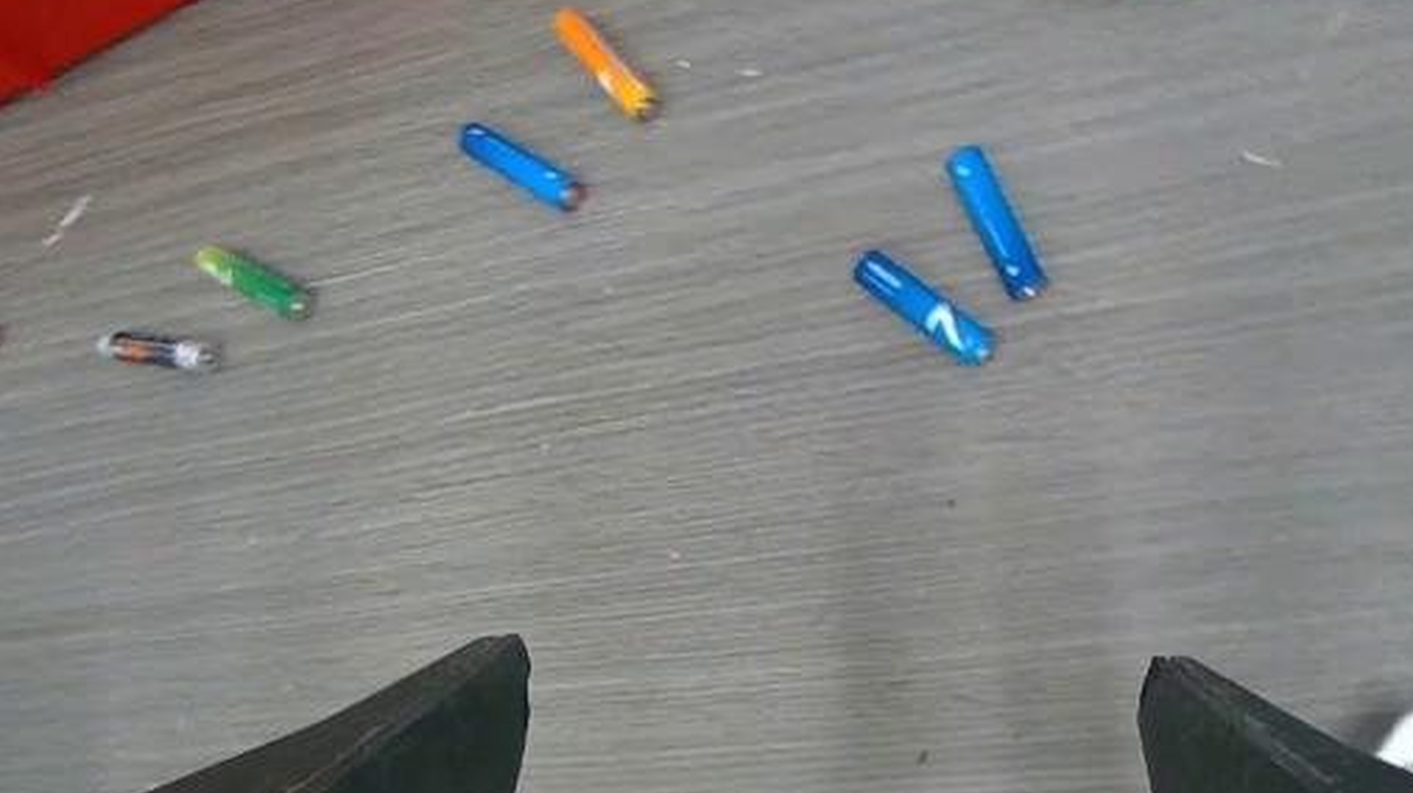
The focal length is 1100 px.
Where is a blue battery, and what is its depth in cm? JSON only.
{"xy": [973, 180], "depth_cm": 28.2}
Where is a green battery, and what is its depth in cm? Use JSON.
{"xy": [227, 266], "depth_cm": 34.5}
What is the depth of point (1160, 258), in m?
0.28
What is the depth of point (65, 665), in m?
0.36
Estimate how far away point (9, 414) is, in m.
0.38
